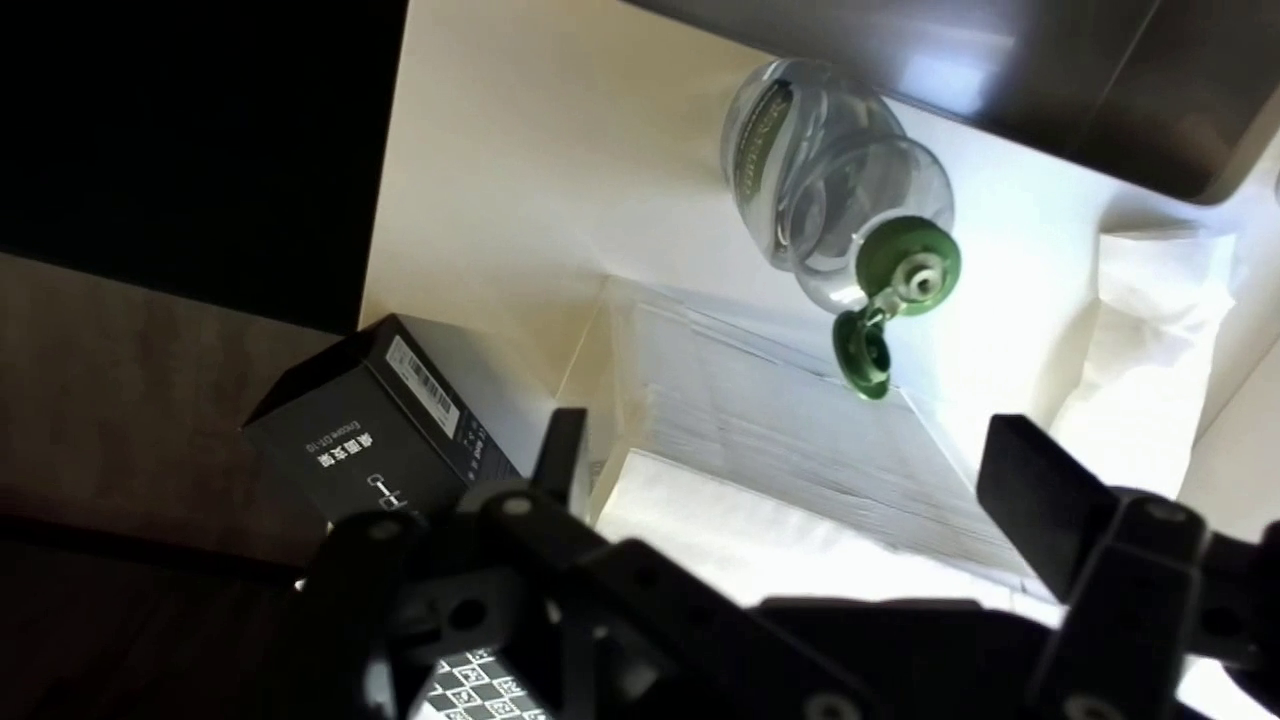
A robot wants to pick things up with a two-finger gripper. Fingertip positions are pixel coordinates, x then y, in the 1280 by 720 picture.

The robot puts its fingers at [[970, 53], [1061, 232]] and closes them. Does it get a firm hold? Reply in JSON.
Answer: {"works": false, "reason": "misses"}

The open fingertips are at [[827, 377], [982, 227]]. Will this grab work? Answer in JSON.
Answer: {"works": true}

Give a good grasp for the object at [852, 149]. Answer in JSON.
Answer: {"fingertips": [[783, 368], [994, 177]]}

